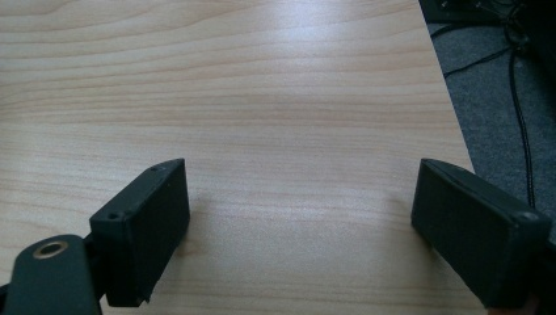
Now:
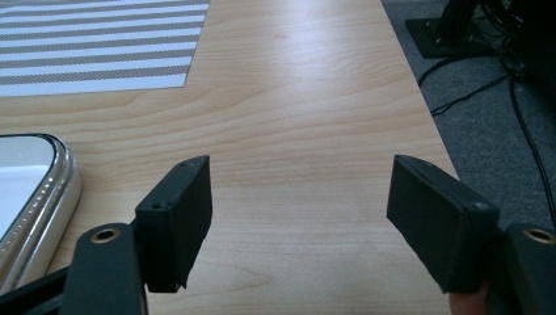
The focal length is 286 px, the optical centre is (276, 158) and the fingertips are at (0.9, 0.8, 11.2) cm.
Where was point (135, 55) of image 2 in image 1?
out of view
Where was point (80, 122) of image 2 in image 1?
out of view
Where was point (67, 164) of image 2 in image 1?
out of view
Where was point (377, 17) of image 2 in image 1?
out of view
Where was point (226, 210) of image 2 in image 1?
[155, 155]
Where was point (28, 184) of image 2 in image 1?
out of view
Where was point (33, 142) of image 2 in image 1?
out of view
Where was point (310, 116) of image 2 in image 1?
[285, 45]
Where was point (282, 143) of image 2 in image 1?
[243, 76]
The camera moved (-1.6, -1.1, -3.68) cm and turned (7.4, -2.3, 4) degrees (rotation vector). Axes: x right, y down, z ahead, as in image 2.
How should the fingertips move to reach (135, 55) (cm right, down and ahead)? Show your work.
Same point in image 1: out of view, so can't triangulate
Depth ≈ 24.2 cm
Right of the camera ≈ -12.1 cm
Down from the camera ≈ -8.8 cm
Offset = (right, down, depth) − fingertips = (-12.1, -8.8, 24.2) − (0.9, 0.8, 11.2) = (-13.0, -9.6, 13.0) cm
Between the fingers? no
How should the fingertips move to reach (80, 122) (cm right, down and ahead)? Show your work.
Same point in image 1: out of view, so can't triangulate
Depth ≈ 19.9 cm
Right of the camera ≈ -13.8 cm
Down from the camera ≈ -2.5 cm
Offset = (right, down, depth) − fingertips = (-13.8, -2.5, 19.9) − (0.9, 0.8, 11.2) = (-14.7, -3.3, 8.7) cm
Between the fingers? no
